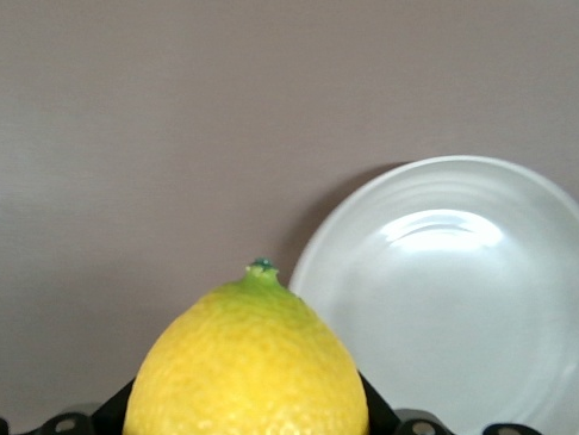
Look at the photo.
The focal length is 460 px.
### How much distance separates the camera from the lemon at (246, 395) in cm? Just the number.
9.5

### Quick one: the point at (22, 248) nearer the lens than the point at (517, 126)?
Yes.

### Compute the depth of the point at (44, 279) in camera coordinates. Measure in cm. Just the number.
24.6

